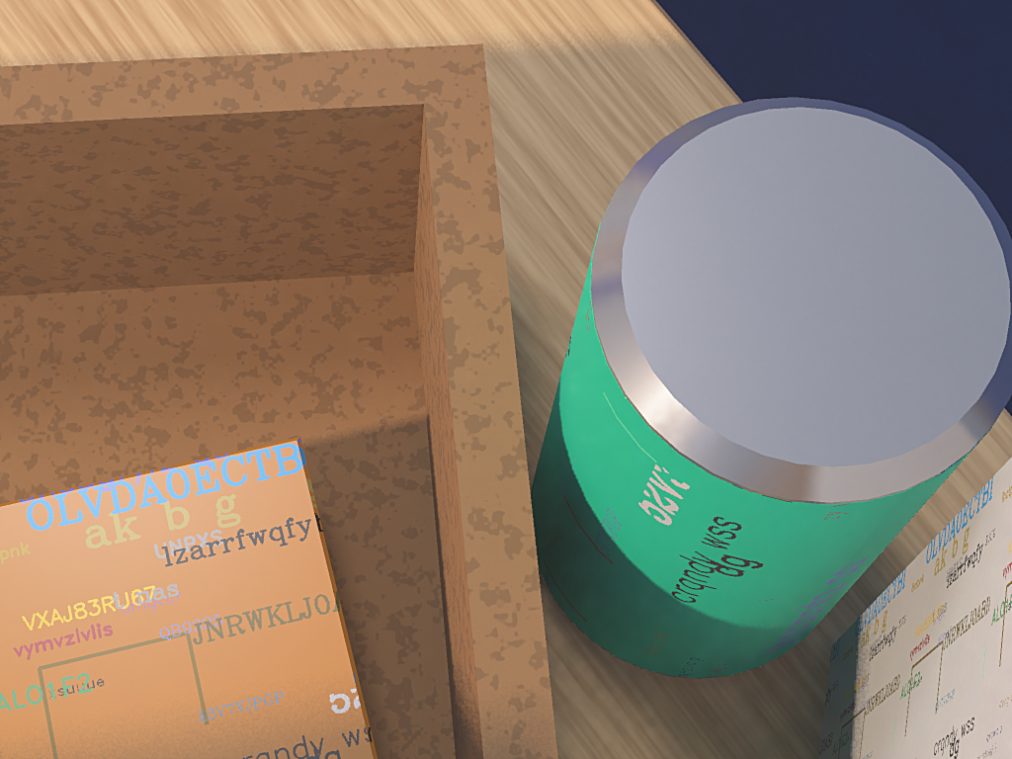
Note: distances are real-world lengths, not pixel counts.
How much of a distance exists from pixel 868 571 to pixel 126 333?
161mm

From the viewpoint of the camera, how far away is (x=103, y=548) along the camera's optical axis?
354mm

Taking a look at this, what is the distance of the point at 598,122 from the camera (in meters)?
0.431

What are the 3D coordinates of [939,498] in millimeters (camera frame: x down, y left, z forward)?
(25, -90, 404)

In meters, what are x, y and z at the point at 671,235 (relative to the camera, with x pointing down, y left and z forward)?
(-0.021, -0.024, 0.286)

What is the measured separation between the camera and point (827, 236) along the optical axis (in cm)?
28.8

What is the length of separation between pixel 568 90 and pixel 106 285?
112mm

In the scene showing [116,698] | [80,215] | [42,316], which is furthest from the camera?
[42,316]

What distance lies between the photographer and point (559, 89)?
43.4cm

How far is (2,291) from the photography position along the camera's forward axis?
401mm

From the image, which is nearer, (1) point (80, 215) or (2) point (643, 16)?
(1) point (80, 215)

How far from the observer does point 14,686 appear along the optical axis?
34.3 cm

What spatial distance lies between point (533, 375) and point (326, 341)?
1.73 inches

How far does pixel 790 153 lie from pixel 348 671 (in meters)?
0.125

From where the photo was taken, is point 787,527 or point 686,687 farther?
point 686,687

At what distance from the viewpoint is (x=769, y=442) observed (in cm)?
27.5

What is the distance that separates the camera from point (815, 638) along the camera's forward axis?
15.41 inches
